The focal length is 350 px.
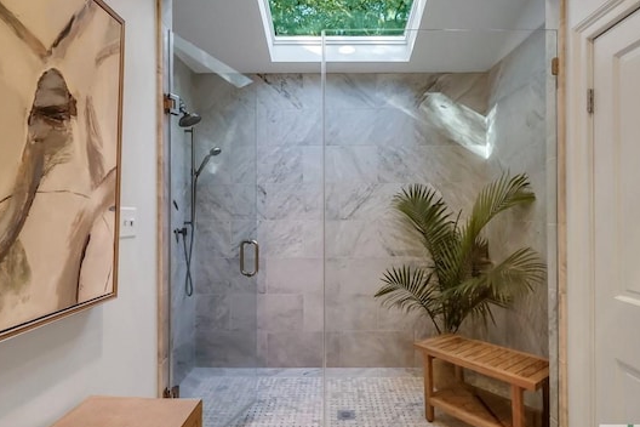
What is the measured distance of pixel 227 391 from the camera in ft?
7.59

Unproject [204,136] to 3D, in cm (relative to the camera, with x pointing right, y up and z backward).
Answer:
(-74, 49, -230)

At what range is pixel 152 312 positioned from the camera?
1.72m

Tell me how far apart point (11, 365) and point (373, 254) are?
1656 mm

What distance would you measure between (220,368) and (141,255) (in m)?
1.16

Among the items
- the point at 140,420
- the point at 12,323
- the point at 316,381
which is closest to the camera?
the point at 12,323

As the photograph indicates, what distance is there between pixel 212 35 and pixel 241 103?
47cm

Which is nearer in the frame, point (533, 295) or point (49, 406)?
point (49, 406)

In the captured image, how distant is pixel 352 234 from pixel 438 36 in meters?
1.24

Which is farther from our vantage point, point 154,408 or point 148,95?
point 148,95

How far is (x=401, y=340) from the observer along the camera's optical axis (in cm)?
208

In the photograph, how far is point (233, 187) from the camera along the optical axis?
2548 mm

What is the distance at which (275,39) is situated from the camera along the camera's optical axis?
2735 millimetres

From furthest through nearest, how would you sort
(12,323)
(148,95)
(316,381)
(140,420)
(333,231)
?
1. (316,381)
2. (333,231)
3. (148,95)
4. (140,420)
5. (12,323)

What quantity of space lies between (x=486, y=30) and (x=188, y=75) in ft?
5.66

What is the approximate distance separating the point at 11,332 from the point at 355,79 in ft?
6.42

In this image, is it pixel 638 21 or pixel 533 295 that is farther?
pixel 533 295

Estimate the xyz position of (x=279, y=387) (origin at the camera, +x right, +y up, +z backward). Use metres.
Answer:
(-0.29, -1.27, -2.57)

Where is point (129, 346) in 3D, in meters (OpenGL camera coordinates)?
(-0.81, -0.56, -1.52)

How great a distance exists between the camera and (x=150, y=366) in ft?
5.59

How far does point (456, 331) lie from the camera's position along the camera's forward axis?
196 centimetres

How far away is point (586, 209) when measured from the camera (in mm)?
1495

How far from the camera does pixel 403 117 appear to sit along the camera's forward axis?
212 cm
